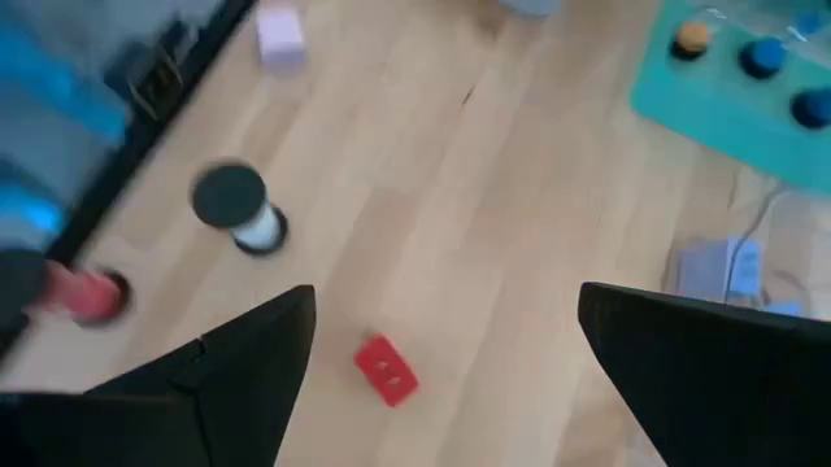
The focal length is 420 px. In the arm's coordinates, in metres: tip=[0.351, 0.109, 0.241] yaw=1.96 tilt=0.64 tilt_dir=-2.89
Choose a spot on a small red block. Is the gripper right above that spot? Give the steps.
Small red block: at (379, 361)
Spot straight below the gripper: (394, 334)
Gap right in the picture ≈ -0.012 m
Gap up in the picture ≈ -0.022 m
Picture right, in the arm's axes = (cos(yaw), sin(yaw)) = (cos(1.96), sin(1.96)) = (-0.379, 0.925)
Picture up, in the arm's axes = (-sin(yaw), cos(yaw)) = (-0.925, -0.379)
Move = gap right * picture right + gap up * picture up = -0.012 * (-0.379, 0.925) + (-0.022) * (-0.925, -0.379) = (0.025, -0.003) m
Target = tip + move = (0.351, 0.109) + (0.025, -0.003) = (0.376, 0.106) m
Length of the move = sqrt(0.025^2 + (-0.003)^2) = 0.025 m
Lined up (within 0.02 m)? 0.025 >= 0.02, so no
